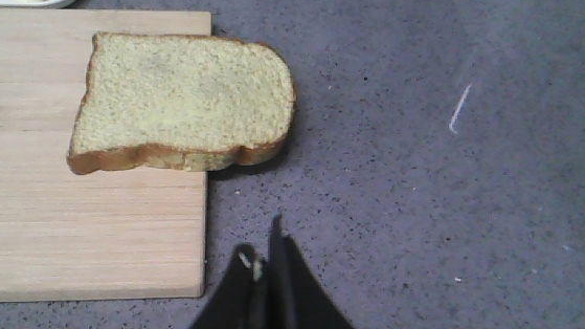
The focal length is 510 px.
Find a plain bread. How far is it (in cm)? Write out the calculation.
Pixel: (183, 101)
Endpoints: (81, 103), (294, 108)
Size in the image = sqrt((294 - 81)^2 + (108 - 103)^2) = 213 px
Physical size: about 14.0 cm
Depth = focal length * physical size / size in the image = 510 * 14.0 / 213 = 33.5 cm
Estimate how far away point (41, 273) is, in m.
0.281
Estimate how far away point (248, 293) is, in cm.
9.2
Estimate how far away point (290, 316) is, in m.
0.084
